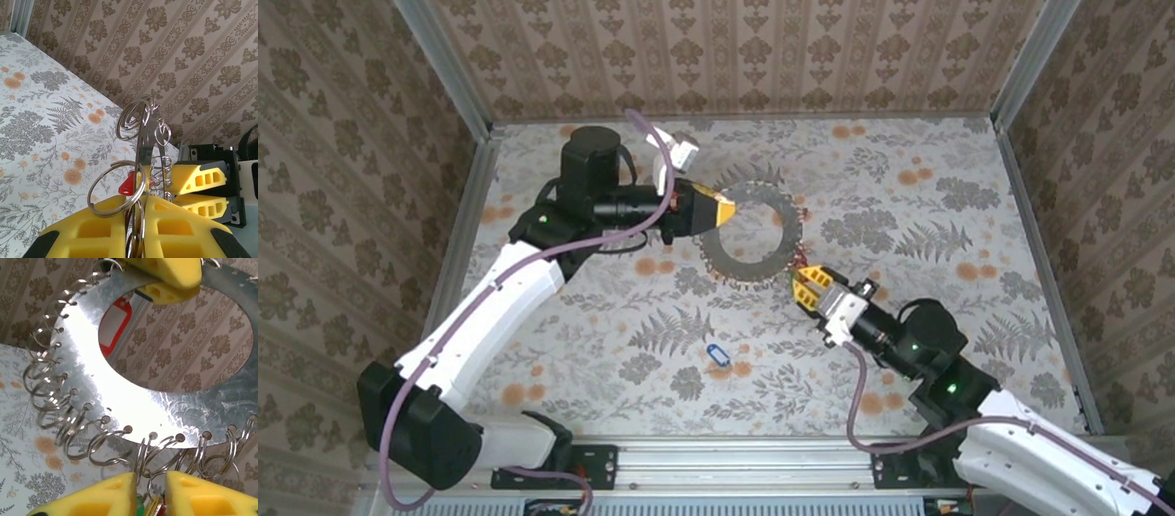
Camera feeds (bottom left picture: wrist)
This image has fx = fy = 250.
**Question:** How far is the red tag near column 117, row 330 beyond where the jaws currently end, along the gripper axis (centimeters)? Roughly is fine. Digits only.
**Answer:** 11

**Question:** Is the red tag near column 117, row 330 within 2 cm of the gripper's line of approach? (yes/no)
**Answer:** no

